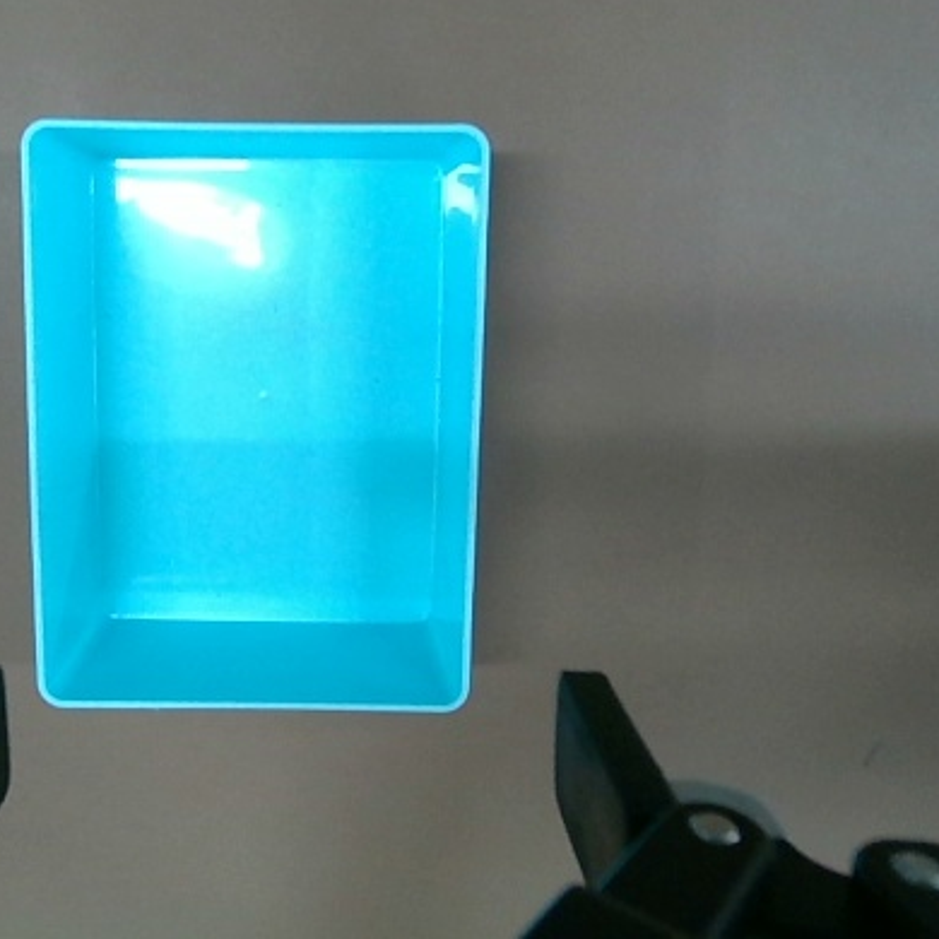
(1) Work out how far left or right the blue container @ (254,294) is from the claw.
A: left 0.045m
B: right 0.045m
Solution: A: left 0.045m
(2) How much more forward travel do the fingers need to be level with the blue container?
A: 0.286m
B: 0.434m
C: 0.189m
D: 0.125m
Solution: B: 0.434m
